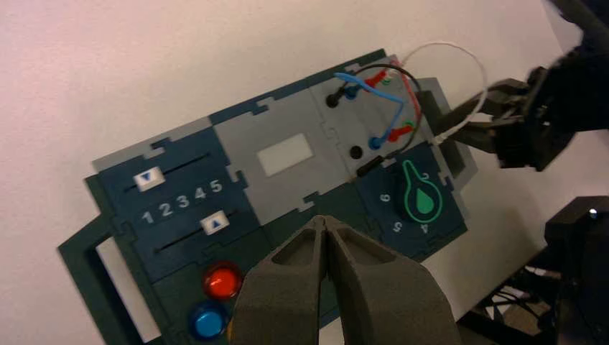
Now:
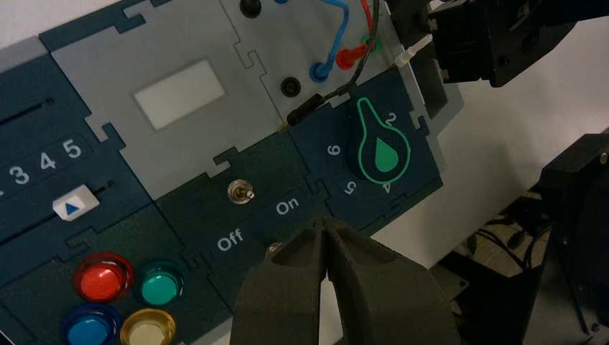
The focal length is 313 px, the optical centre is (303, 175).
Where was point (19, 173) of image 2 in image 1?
[183, 200]
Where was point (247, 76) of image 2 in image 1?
[328, 144]
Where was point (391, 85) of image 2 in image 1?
[423, 154]
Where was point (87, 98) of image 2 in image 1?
[229, 154]
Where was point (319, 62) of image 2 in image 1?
[375, 136]
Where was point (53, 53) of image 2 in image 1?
[215, 126]
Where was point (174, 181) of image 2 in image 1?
[276, 213]
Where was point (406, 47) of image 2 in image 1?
[436, 132]
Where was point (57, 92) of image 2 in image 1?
[213, 149]
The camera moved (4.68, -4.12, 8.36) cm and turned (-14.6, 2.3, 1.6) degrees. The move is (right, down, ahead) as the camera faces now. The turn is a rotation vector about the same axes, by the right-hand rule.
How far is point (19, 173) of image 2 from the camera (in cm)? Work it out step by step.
Same point in image 1: (183, 200)
Lens distortion: small
Corrected for the turn = (183, 200) rotated by (14.6, -2.3, -1.6) degrees = (167, 123)
Disparity in x = 167 - 19 = 148 px
Pixels from centre = 167 - 303 = -136 px
Depth = (focal length * move right - pixels from centre * move ahead) / disparity = (313 * 4.68 - (-136) * 8.36) / 148 = (1464.84 - (-1136.96)) / 148 = 2601.8 / 148 = 17.6 cm
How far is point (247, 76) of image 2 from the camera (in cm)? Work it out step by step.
Same point in image 1: (328, 144)
Lens distortion: small
Corrected for the turn = (328, 144) rotated by (14.6, -2.3, -1.6) degrees = (314, 59)
Disparity in x = 314 - 247 = 67 px
Pixels from centre = 314 - 303 = 11 px
Depth = (focal length * move right - pixels from centre * move ahead) / disparity = (313 * 4.68 - 11 * 8.36) / 67 = (1464.84 - 91.96) / 67 = 1372.88 / 67 = 20.5 cm
